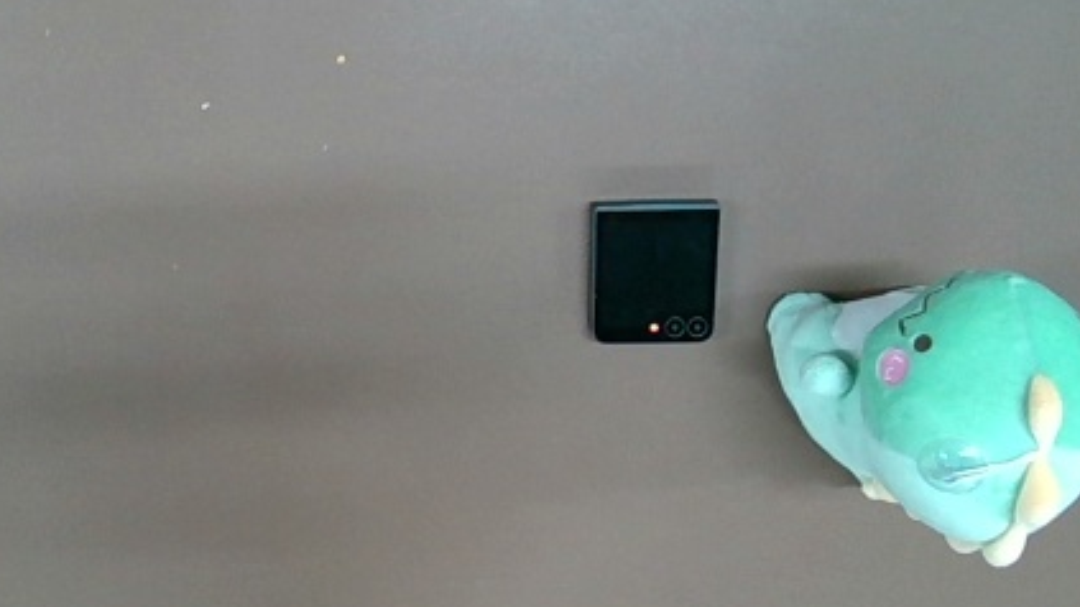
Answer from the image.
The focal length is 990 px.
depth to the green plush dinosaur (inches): 16.5
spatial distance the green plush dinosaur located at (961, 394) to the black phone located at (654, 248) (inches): 7.6
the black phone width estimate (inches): 2.8
